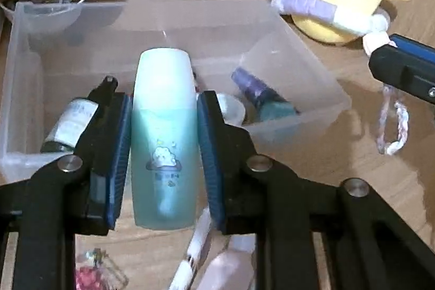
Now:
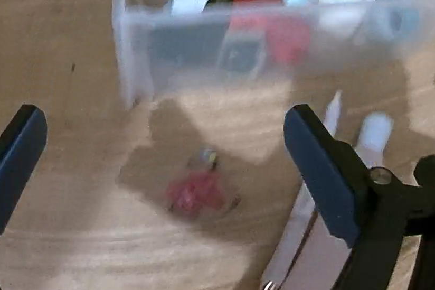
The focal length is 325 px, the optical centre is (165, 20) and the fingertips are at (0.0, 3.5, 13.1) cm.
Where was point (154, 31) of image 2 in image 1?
[30, 167]
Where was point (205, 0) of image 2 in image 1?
[83, 128]
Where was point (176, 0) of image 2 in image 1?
[58, 129]
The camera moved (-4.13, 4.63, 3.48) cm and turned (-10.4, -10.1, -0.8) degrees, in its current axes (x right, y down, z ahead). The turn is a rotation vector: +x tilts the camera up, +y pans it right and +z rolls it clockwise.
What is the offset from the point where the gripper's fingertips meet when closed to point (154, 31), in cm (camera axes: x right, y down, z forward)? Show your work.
In image 1: (30, 167)
Lens distortion: too large to triangulate
Depth ≈ 14.5 cm
Right of the camera = (x - centre x) * depth / focal length = (154 - 165) * 14.5 / 325 = -0.5 cm
Down from the camera = (y - centre y) * depth / focal length = (31 - 20) * 14.5 / 325 = 0.5 cm
Offset = (right, down, depth) - fingertips = (-0.5, 0.5, 14.5) - (0.0, 3.5, 13.1) = (-0.5, -3.0, 1.4) cm
Is that point where the fingertips would close? no
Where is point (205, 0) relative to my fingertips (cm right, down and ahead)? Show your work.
In image 1: (83, 128)
Lens distortion: too large to triangulate
Depth ≈ 19.4 cm
Right of the camera = (x - centre x) * depth / focal length = (205 - 165) * 19.4 / 325 = 2.4 cm
Down from the camera = (y - centre y) * depth / focal length = (0 - 20) * 19.4 / 325 = -1.2 cm
Offset = (right, down, depth) - fingertips = (2.4, -1.2, 19.4) - (0.0, 3.5, 13.1) = (2.4, -4.7, 6.3) cm
Is that point where the fingertips would close? no
